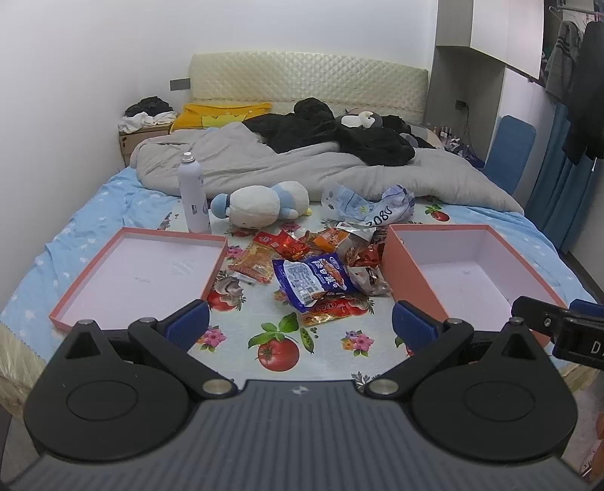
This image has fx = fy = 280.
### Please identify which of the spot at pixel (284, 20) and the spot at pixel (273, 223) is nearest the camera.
The spot at pixel (273, 223) is closest.

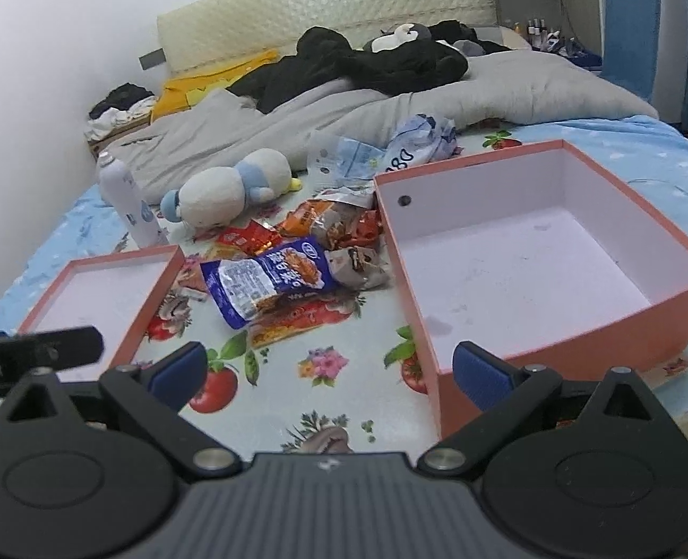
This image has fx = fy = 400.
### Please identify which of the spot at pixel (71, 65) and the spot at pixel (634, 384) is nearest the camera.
The spot at pixel (634, 384) is closest.

